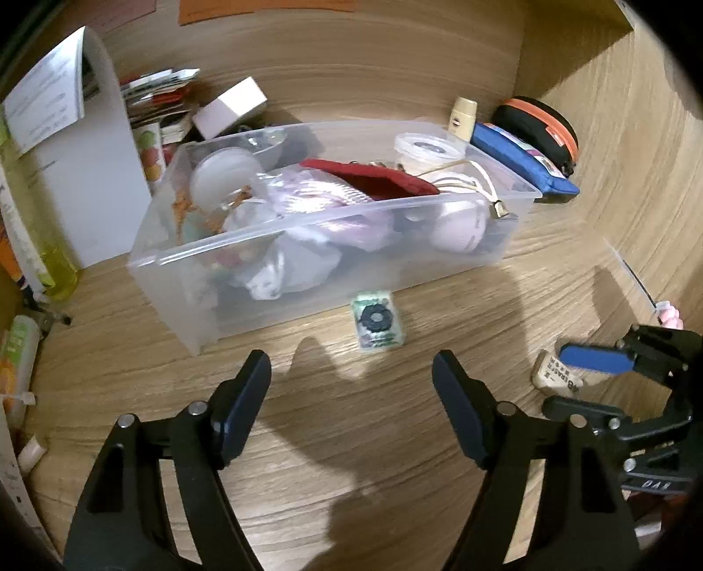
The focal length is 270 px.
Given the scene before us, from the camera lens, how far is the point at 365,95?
0.300 m

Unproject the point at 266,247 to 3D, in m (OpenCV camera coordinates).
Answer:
(-0.036, -0.015, 0.111)

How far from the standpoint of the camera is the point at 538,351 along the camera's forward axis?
0.153 m

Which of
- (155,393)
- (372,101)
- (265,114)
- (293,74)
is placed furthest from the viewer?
(372,101)

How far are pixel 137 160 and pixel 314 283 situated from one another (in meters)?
0.184

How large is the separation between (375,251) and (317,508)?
0.135 meters

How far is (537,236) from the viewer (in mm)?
248

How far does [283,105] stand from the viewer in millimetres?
276

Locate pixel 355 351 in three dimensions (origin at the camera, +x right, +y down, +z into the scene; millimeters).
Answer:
(3, 39, 152)

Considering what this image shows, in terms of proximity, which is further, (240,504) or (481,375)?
(481,375)

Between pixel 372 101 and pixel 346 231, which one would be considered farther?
pixel 372 101

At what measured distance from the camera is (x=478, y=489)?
9.6 centimetres

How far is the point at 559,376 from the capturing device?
0.127 meters

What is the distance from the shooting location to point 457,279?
7.71 inches

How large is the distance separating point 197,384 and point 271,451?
0.058m

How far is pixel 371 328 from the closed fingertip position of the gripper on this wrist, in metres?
0.028

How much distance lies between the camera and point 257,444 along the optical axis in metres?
0.111

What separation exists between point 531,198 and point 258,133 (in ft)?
0.749

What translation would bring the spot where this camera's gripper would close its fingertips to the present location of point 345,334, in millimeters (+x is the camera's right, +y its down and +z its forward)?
(-3, -5, 29)

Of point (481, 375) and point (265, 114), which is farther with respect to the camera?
point (265, 114)

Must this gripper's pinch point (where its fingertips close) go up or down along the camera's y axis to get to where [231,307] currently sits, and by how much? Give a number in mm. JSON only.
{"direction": "up", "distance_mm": 23}

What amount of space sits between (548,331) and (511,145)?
27.3 cm

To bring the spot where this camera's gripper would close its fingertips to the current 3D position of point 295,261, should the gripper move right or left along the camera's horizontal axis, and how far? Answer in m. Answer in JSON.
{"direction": "left", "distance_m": 0.026}

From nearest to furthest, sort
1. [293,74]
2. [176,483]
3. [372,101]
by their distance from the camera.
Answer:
[176,483] < [293,74] < [372,101]

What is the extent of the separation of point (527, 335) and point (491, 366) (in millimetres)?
45

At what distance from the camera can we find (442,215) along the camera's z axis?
139mm

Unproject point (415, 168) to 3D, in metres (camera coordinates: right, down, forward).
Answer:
(0.052, -0.094, 0.201)
